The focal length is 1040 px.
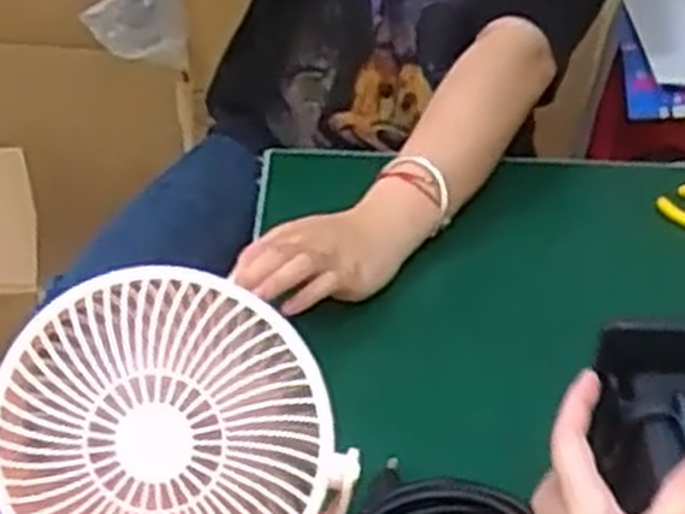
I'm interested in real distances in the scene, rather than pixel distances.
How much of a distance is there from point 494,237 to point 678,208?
14.8 cm

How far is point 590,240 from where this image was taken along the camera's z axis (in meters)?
0.805

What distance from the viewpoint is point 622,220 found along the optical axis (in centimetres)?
81.5

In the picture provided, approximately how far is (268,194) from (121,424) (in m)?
0.456

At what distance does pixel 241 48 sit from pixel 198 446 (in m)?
0.766

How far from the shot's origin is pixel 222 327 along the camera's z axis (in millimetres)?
462

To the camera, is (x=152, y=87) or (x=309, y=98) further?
(x=152, y=87)

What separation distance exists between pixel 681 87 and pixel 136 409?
122.4cm

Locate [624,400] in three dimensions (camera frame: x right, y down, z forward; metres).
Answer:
(0.139, 0.070, 0.499)

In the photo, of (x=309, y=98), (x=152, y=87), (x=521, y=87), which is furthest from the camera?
(x=152, y=87)

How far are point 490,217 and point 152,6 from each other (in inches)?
34.14

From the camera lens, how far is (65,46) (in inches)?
64.53

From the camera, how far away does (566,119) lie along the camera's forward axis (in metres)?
1.350

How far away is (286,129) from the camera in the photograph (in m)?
1.099

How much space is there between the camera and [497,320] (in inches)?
29.65

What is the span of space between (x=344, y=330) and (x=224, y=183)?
48.6cm

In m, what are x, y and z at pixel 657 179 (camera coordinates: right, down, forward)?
(0.258, -0.063, 0.843)

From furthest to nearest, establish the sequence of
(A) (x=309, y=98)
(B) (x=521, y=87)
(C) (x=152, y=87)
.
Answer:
(C) (x=152, y=87)
(A) (x=309, y=98)
(B) (x=521, y=87)

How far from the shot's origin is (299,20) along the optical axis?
1.064 meters

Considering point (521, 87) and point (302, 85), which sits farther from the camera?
point (302, 85)

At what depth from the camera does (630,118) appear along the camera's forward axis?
1.497 meters

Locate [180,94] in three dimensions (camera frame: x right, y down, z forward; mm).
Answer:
(-240, -242, 1622)
